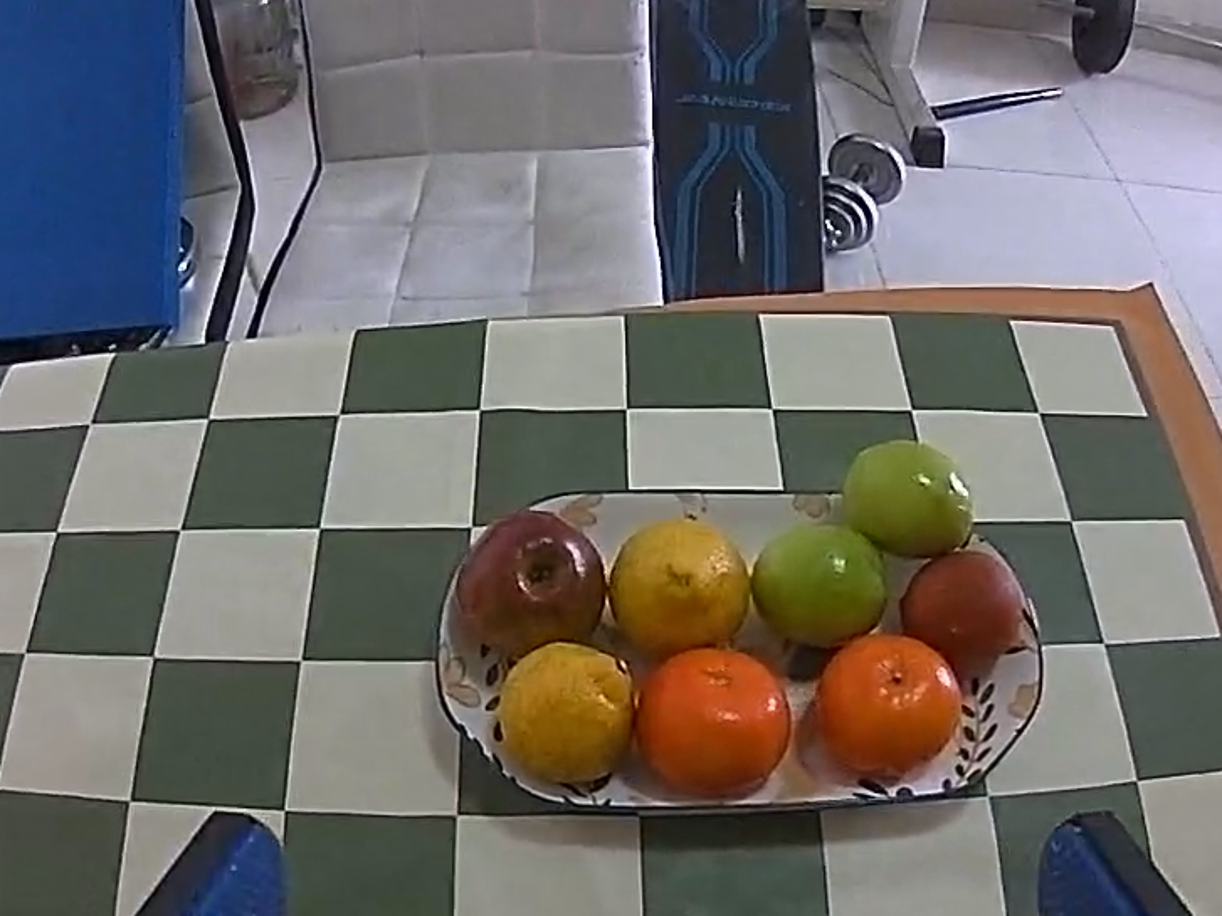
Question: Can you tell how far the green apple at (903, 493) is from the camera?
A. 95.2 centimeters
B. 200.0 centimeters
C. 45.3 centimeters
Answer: C.

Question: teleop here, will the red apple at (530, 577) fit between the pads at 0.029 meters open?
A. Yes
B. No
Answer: B.

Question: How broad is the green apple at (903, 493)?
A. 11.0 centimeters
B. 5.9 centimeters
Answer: B.

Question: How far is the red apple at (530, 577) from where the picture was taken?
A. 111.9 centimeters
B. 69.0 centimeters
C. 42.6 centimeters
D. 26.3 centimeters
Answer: C.

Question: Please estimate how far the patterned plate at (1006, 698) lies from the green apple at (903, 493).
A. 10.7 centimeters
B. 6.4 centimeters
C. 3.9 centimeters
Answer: A.

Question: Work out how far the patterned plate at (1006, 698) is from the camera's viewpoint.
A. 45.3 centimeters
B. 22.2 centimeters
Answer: A.

